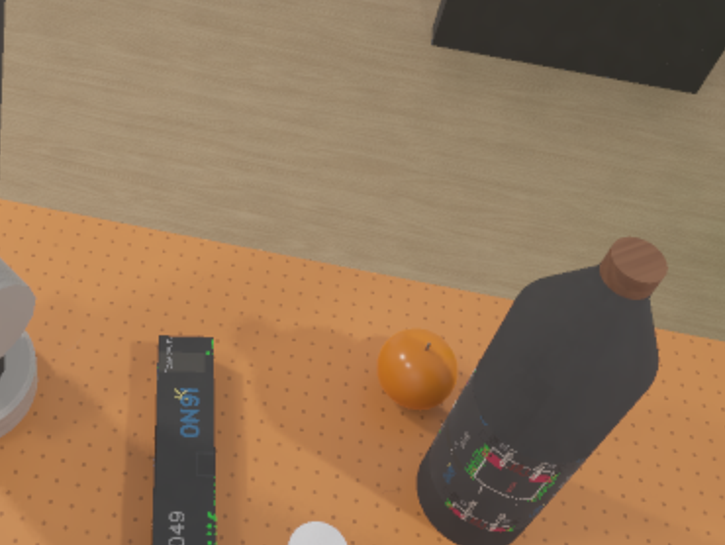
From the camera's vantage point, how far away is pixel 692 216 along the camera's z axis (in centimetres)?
206.2

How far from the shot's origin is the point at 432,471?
726 mm

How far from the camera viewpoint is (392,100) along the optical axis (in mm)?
2092

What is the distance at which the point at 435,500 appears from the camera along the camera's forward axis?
2.395 feet

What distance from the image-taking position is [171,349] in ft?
2.439

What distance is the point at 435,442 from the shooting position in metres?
0.724

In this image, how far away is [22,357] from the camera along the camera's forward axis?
2.338ft

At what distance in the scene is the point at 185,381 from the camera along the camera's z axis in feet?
2.398

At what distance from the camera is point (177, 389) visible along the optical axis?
726 millimetres
